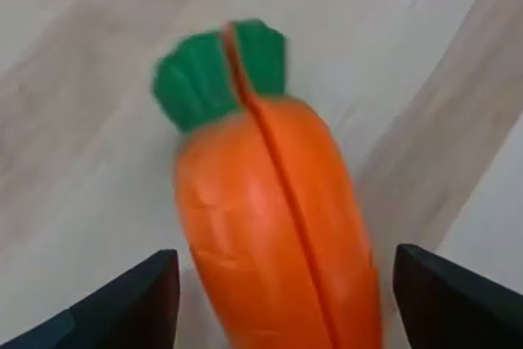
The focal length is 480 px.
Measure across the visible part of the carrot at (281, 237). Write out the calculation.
Real span ≈ 3.3 cm
Edge pixels: (196, 266), (357, 212)
Span in the image = sqrt((357 - 196)^2 + (266 - 212)^2) = 170 px
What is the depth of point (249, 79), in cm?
9.9
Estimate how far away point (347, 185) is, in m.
0.093
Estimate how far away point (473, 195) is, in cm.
12.4
